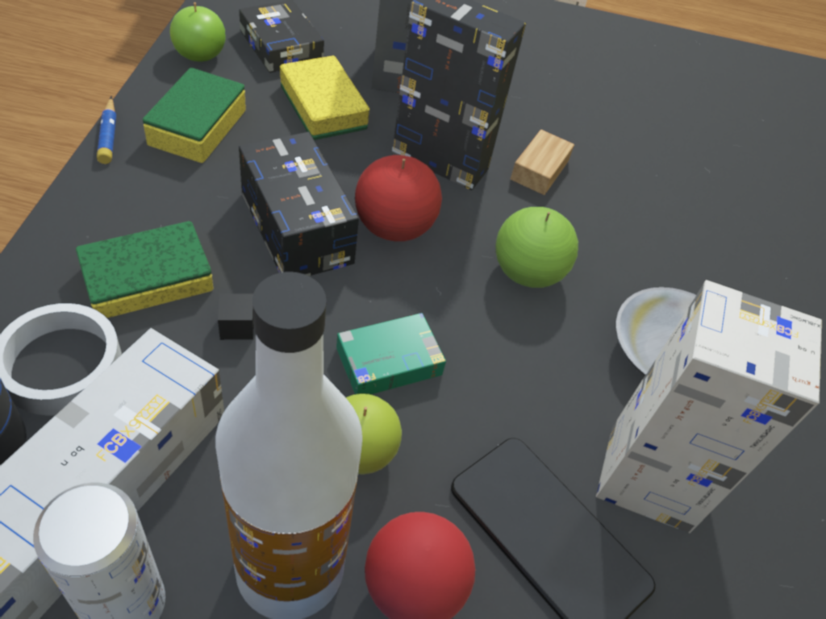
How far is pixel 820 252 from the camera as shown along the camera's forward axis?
830 millimetres

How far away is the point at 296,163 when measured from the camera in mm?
727

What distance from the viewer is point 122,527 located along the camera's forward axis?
16.74 inches

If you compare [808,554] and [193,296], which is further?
[193,296]

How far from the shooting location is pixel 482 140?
772 millimetres

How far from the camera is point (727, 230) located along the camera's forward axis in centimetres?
83.4

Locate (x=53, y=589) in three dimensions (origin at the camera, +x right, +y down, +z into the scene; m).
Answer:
(-0.235, 0.183, 0.514)

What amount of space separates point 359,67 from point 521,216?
0.34 meters

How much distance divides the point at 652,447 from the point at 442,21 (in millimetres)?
413

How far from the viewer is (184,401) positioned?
55.3 cm

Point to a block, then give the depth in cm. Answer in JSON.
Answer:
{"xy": [235, 317], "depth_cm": 65.2}

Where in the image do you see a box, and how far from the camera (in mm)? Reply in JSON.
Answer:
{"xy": [280, 34], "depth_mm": 905}

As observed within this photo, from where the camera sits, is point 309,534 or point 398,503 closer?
point 309,534

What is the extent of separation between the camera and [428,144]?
81.0 cm

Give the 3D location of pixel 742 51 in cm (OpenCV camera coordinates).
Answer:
(44.4, -34.9, 106.1)

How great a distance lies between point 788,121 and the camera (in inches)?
38.28

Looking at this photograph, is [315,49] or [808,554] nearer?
[808,554]

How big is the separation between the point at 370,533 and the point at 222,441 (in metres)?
0.22

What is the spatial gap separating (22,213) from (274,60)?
881 mm
